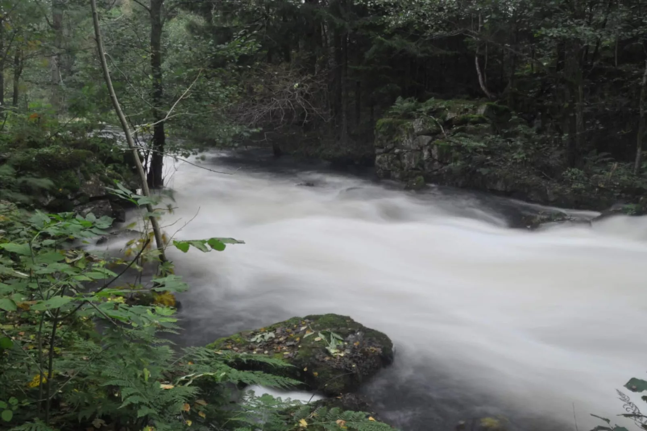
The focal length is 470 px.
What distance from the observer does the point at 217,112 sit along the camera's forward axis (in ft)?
32.8

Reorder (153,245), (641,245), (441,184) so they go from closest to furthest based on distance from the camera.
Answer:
1. (153,245)
2. (641,245)
3. (441,184)

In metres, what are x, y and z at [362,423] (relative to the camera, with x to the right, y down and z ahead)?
(0.22, 1.20, 2.73)

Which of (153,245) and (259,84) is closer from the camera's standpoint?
(153,245)

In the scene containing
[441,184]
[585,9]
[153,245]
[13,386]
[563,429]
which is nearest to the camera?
[13,386]

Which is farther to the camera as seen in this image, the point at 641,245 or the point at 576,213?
the point at 576,213

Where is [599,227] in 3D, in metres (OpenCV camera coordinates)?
(5.61, 0.25, 9.61)

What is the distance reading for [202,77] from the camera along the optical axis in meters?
9.20

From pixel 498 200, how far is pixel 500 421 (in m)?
8.84

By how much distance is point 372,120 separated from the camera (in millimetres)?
16891

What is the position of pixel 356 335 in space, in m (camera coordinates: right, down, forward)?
(0.34, 1.25, 4.90)

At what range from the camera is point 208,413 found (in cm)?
263

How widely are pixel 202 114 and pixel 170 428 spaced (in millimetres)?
5739

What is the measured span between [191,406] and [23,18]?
329 inches

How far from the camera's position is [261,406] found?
102 inches

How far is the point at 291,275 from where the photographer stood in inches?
294

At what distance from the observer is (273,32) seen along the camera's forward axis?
1583 centimetres

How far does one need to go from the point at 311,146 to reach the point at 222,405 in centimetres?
1551

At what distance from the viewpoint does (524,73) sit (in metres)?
15.2

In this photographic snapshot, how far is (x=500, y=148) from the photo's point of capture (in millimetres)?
12172

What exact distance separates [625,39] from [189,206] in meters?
11.7

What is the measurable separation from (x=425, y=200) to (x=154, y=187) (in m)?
6.72

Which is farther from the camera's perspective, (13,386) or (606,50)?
(606,50)
